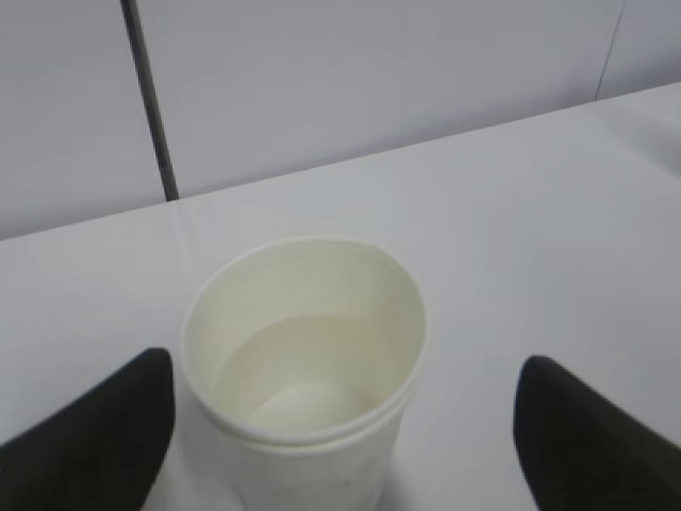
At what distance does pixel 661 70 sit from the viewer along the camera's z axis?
523 mm

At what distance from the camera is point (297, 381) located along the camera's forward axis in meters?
0.230

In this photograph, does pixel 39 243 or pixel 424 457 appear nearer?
pixel 424 457

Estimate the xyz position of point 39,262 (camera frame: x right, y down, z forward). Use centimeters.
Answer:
(-16.8, 1.4, 29.6)

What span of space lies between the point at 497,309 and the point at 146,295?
18.2 cm

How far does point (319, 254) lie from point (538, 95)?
0.363 meters

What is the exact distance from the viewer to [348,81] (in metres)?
0.362

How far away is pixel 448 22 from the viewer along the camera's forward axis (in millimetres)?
375

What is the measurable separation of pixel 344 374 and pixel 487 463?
0.217 feet

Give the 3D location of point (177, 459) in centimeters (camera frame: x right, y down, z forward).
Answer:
(-6.3, 8.5, 20.4)

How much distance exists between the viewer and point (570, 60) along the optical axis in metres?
0.458

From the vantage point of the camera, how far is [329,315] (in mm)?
195

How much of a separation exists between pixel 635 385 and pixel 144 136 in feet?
0.957

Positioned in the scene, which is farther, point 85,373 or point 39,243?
point 39,243

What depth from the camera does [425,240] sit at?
315mm

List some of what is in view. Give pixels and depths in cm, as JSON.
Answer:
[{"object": "cup", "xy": [308, 367], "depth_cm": 22.1}]

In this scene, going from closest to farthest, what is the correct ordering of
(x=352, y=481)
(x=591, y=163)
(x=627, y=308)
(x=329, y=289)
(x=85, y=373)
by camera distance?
(x=352, y=481), (x=329, y=289), (x=85, y=373), (x=627, y=308), (x=591, y=163)

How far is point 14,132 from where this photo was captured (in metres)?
0.290
